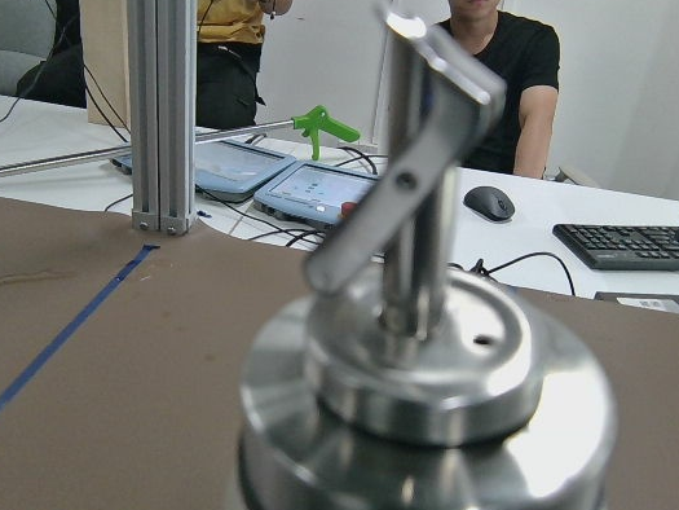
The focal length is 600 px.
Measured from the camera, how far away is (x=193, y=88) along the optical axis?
2.012ft

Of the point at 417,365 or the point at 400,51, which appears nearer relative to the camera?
the point at 400,51

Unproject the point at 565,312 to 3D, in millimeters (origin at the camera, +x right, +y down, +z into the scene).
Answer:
(240, 61, 637)

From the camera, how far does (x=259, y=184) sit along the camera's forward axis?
1062 millimetres

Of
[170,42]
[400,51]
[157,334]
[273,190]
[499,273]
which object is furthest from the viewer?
[273,190]

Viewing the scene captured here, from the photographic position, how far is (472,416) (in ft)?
0.563

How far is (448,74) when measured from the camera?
0.153 metres

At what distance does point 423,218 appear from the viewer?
17.4 centimetres

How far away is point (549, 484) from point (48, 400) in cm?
39.1

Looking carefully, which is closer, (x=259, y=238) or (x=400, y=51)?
(x=400, y=51)

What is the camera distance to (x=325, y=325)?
0.197 metres

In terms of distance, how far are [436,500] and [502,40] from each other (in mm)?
1599

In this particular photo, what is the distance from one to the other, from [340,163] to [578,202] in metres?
0.489

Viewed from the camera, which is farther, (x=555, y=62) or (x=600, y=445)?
(x=555, y=62)

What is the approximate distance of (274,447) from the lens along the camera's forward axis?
0.185 meters

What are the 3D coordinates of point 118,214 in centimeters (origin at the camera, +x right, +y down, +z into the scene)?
(-26.4, -4.9, 71.2)

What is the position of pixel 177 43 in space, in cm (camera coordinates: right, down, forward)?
(-15.7, -20.6, 57.6)

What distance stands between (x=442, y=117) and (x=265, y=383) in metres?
0.103

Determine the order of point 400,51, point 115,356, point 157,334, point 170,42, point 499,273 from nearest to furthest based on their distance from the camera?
point 400,51, point 115,356, point 157,334, point 170,42, point 499,273

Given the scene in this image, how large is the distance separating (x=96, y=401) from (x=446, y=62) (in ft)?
1.296

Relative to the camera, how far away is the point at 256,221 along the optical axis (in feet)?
3.192

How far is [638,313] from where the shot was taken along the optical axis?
0.651 meters

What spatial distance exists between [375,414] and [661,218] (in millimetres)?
1198
